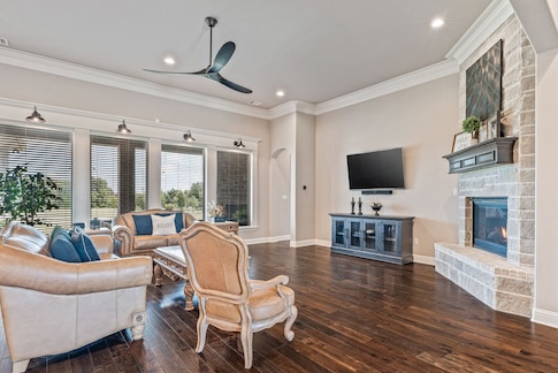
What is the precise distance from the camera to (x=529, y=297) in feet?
8.96

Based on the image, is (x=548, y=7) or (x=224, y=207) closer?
(x=548, y=7)

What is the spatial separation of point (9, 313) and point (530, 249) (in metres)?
4.39

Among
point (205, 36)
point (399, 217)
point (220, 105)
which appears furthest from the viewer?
point (220, 105)

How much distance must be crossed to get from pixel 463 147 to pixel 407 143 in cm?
148

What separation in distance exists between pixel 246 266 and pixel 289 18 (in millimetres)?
3307

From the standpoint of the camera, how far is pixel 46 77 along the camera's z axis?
5.62 m

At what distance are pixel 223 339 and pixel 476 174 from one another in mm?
3838

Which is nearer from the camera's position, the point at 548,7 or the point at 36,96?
the point at 548,7

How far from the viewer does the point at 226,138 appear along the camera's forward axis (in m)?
7.49

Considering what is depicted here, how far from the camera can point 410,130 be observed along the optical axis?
18.4 feet

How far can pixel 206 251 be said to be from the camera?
7.28ft

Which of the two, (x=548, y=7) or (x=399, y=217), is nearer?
(x=548, y=7)

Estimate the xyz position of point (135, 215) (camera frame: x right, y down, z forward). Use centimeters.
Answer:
(-252, 55, 572)

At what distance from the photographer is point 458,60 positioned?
468cm

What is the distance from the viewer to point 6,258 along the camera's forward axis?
214 centimetres

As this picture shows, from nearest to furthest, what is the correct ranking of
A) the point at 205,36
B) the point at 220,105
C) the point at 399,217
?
the point at 205,36 < the point at 399,217 < the point at 220,105

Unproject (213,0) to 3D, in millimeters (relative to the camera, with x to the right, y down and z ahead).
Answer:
(-718, -2105, 3728)

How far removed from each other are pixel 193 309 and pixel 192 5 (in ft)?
11.4

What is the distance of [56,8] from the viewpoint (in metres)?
4.07

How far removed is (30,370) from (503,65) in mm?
5397

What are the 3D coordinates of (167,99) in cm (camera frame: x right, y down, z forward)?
(-227, -178, 676)

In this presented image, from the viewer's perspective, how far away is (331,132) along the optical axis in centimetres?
732
